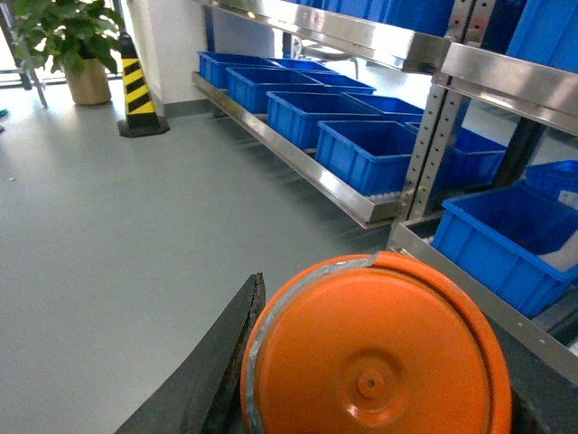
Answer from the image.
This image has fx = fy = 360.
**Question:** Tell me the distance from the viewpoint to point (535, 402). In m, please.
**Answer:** 0.061 meters

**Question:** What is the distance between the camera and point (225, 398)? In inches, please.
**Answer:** 2.5 inches

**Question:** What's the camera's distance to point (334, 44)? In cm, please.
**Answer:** 122.8 centimeters

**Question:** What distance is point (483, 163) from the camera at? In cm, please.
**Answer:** 166.4 centimeters

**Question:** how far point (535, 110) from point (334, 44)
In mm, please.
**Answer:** 696 millimeters

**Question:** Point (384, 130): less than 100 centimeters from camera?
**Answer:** no

